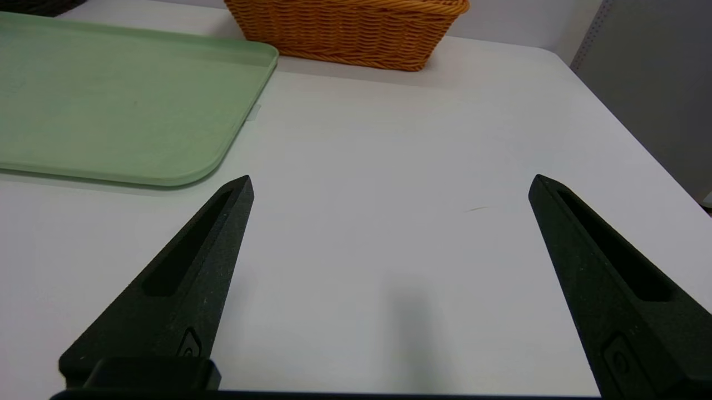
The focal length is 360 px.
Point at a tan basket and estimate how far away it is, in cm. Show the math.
Pixel: (350, 30)
Edge pixels: (244, 35), (444, 35)
Size in pixels = 444 - 244 = 200 px
Real size ≈ 23.6 cm
Depth = focal length * real size / size in pixels = 360 * 23.6 / 200 = 42.5 cm
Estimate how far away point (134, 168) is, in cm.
26.4
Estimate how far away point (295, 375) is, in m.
0.172
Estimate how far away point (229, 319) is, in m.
0.189
